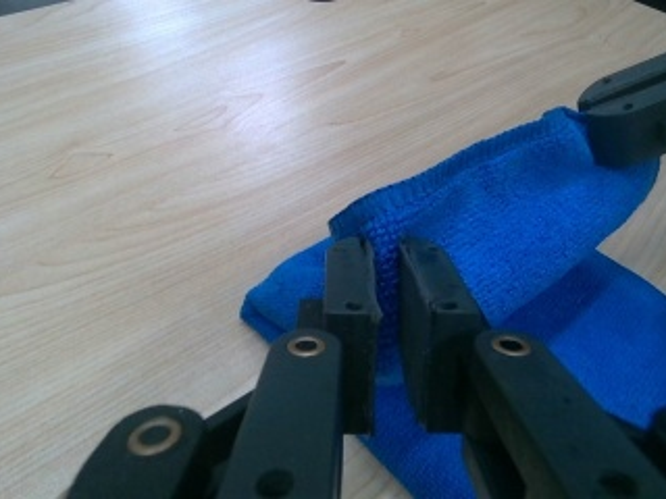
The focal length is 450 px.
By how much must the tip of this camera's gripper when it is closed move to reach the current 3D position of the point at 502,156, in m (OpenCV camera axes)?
(0.036, -0.033, 0.009)

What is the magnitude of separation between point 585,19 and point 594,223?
0.355m

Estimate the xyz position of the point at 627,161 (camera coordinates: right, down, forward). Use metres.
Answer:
(0.097, -0.029, 0.148)

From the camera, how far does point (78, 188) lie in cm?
22.9

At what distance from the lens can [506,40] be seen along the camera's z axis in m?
0.362

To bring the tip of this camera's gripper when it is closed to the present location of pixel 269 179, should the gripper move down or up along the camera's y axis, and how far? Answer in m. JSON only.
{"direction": "up", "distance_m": 0.045}

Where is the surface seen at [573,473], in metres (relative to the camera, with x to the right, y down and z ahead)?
(0.024, 0.023, 0.045)

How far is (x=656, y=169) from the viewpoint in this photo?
0.157 metres

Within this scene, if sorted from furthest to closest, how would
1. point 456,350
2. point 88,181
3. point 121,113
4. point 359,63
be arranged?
point 359,63
point 121,113
point 88,181
point 456,350

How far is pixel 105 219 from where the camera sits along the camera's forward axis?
0.217 meters

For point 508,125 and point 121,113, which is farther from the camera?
point 508,125

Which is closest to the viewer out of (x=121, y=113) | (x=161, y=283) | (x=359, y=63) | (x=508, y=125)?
(x=161, y=283)

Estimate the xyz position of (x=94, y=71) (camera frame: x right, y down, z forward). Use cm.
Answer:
(-15.5, -11.6, 29.3)

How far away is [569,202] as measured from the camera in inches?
5.29

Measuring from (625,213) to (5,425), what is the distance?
0.224 m

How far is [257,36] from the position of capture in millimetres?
336

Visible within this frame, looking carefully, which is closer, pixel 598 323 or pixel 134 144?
pixel 598 323

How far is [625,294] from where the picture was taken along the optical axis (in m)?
0.207

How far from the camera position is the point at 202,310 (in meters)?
0.191

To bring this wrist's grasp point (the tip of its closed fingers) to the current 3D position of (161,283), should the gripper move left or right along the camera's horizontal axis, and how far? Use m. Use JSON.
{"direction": "left", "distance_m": 0.085}

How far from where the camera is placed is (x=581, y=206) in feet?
0.461

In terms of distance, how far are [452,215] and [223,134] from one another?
0.187 m

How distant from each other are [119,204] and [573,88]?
31.1cm

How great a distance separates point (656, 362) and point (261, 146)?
0.716 feet

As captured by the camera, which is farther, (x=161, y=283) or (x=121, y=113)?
(x=121, y=113)

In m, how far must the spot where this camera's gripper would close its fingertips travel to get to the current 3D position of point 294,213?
0.122

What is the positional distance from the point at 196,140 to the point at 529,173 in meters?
0.190
